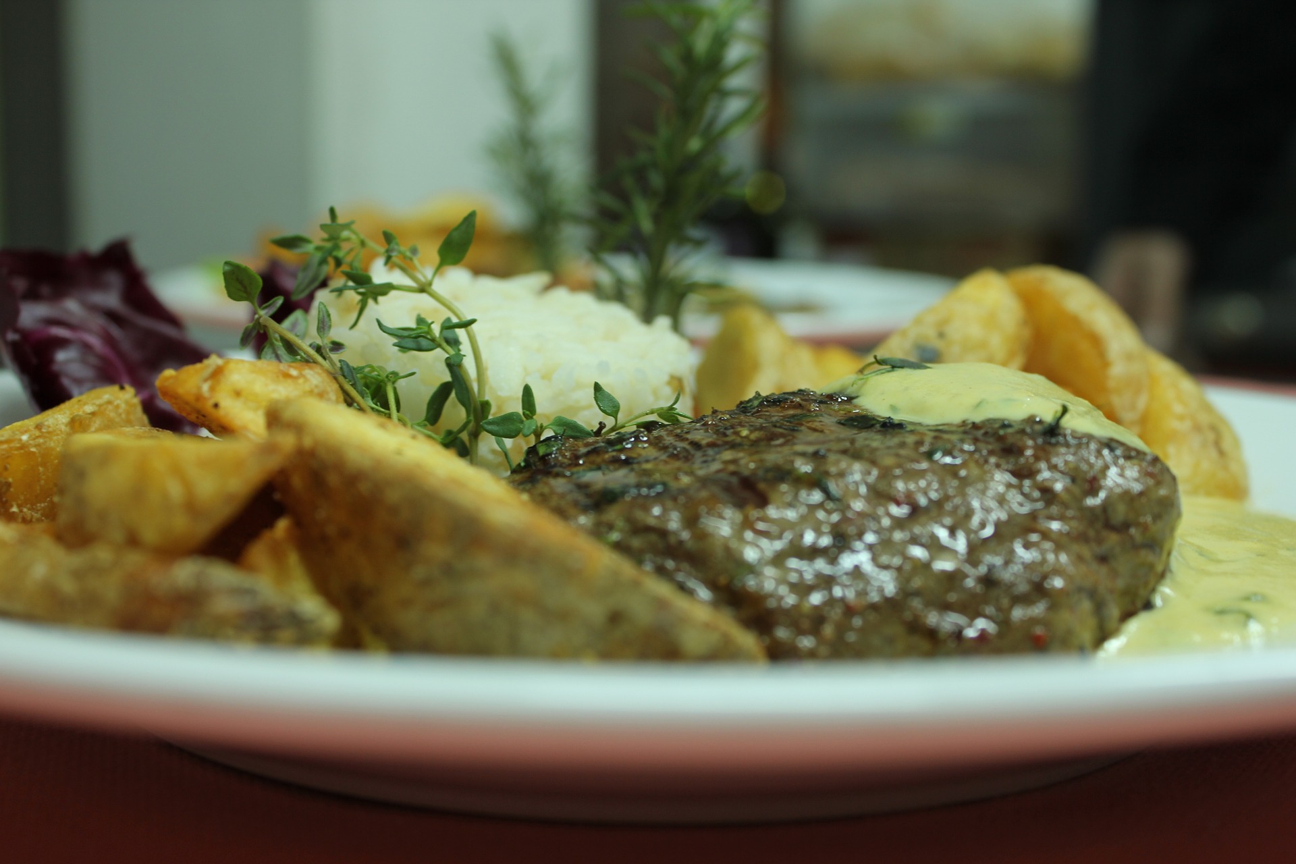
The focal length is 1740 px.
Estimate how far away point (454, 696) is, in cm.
19.8
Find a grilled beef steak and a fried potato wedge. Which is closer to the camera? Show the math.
Grilled beef steak: at (879, 526), depth ~ 25.5 cm
Fried potato wedge: at (470, 555), depth ~ 22.8 cm
Comparison: 22.8 < 25.5
Closer to the camera: fried potato wedge
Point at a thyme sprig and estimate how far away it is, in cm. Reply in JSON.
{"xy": [414, 337], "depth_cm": 31.3}
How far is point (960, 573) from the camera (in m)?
0.253
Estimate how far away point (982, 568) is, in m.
0.254
